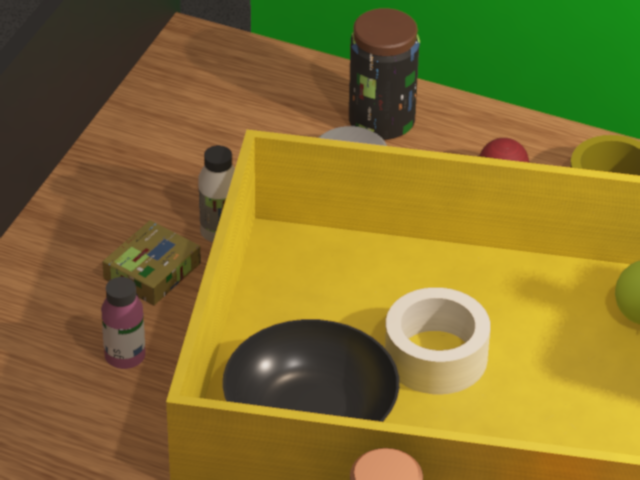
Operator: Determine whether the box at pixel (153, 261) is positioned farther from the camera than the point at (557, 107).
Robot: no
Operator: Determine whether the point at (348, 413) is positioned farther from the camera than the point at (129, 60).
Robot: no
Operator: Let me know the depth of the bowl at pixel (314, 371). Round it.
Robot: roughly 8 ft
Operator: Tell me the distance between the camera and the bottle at pixel (214, 188). Round it.
Robot: roughly 8 ft
Operator: Estimate depth: the point at (569, 259). Round it.
Robot: roughly 8 ft
